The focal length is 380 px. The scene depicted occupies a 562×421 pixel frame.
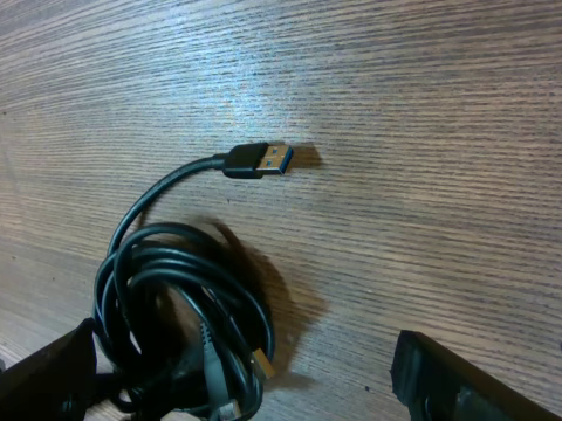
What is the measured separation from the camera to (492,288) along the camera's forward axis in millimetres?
136

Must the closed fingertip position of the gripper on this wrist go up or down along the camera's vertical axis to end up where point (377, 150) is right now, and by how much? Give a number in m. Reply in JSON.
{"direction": "up", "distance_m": 0.057}

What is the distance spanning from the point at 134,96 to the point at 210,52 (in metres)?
0.055

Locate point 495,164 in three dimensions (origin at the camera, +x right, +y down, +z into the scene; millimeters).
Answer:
(68, -15, 126)

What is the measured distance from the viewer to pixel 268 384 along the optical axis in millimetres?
201

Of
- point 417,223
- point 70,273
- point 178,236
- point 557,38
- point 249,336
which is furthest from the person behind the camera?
point 70,273

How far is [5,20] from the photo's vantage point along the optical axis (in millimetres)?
229

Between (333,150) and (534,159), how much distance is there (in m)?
0.064

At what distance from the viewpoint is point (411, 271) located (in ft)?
0.486

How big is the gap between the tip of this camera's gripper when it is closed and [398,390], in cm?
4.0

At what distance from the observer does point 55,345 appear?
0.250 feet

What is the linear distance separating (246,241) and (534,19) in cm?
13.2

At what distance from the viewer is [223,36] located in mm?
160

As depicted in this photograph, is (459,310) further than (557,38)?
Yes

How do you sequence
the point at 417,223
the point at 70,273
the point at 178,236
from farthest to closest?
1. the point at 70,273
2. the point at 178,236
3. the point at 417,223

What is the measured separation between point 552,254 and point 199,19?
6.27 inches

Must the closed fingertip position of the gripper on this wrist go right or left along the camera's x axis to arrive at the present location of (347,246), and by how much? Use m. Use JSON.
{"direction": "right", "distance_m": 0.035}

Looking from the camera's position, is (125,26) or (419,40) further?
(125,26)

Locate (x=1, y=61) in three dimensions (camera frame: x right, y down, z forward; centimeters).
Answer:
(-19.1, -10.2, 24.3)

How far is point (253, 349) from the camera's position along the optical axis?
0.171 metres

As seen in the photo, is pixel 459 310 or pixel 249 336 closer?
pixel 459 310

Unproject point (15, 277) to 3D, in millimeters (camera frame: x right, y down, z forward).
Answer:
(-235, 60, 317)

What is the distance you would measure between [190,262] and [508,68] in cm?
14.1

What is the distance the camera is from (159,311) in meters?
0.223

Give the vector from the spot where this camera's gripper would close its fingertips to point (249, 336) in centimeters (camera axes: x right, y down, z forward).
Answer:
(-0.6, 2.3, 7.8)

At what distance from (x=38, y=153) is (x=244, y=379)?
0.208m

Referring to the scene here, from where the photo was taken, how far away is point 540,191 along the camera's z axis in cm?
12.2
